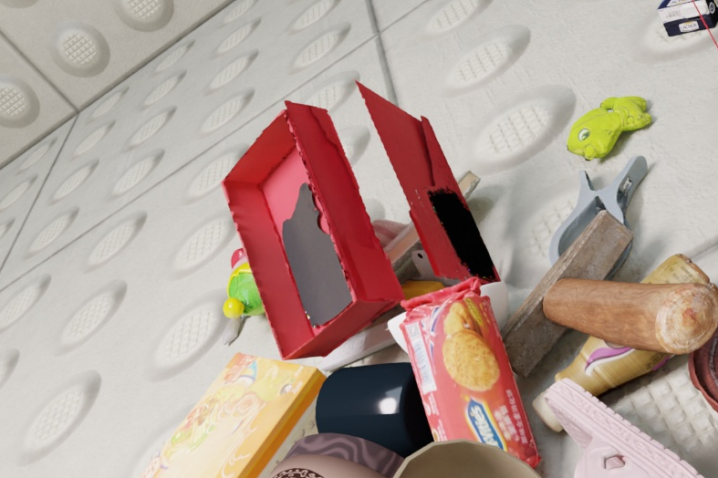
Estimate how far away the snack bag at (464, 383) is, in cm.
65.9
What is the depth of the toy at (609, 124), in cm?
89.7
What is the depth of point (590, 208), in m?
0.778
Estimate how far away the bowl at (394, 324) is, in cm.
76.2
